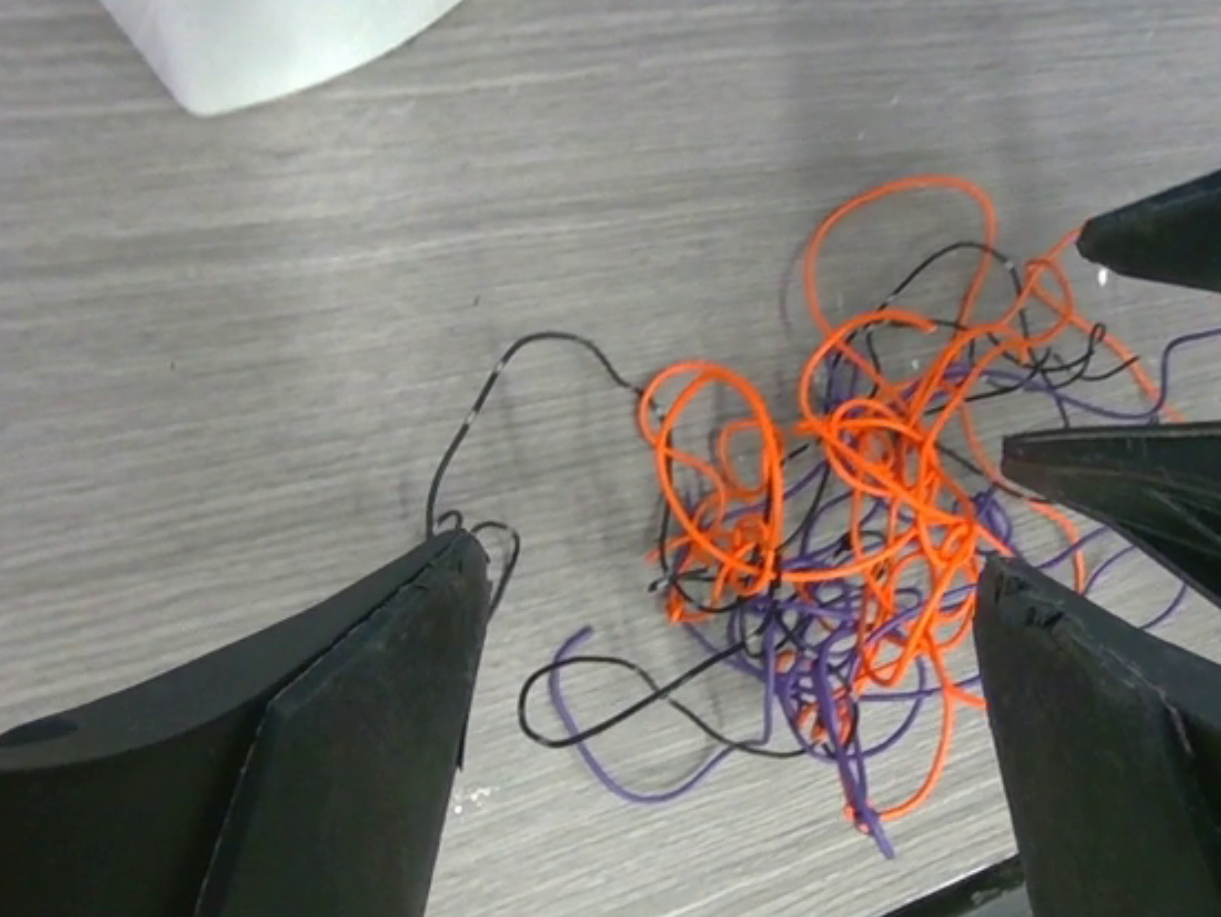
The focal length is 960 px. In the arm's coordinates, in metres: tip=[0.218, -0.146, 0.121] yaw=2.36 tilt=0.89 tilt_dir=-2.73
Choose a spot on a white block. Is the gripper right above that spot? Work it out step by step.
White block: at (260, 3)
Spot straight below the gripper: (556, 498)
Offset right in the image ~ -0.065 m
Offset up in the image ~ 0.099 m
Image right, in the arm's axes = (cos(yaw), sin(yaw)) = (cos(2.36), sin(2.36)) = (-0.710, 0.704)
Image up, in the arm's axes = (-sin(yaw), cos(yaw)) = (-0.704, -0.710)
Move = offset right * image right + offset up * image up = -0.065 * (-0.710, 0.704) + 0.099 * (-0.704, -0.710) = (-0.024, -0.116) m
Target = tip + move = (0.218, -0.146) + (-0.024, -0.116) = (0.194, -0.262) m
Length of the move = sqrt((-0.024)**2 + (-0.116)**2) = 0.118 m
Lined up (within 0.02 m)? 0.118 >= 0.02, so no
